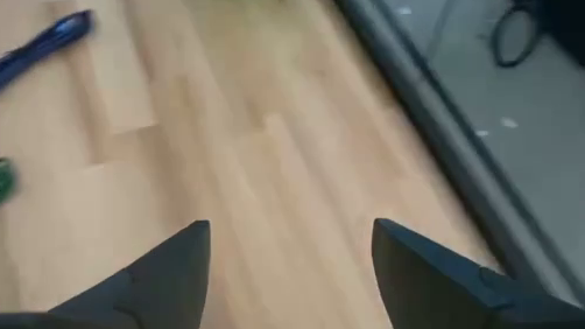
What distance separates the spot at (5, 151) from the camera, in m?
About 0.294 m
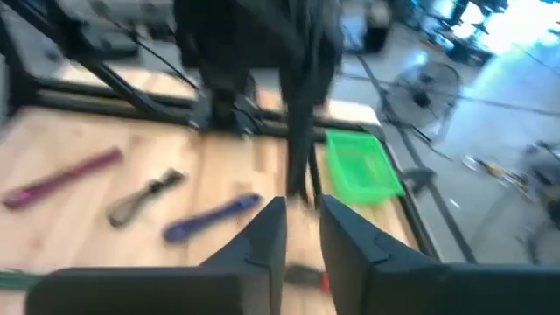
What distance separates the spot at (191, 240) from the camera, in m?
About 0.419 m
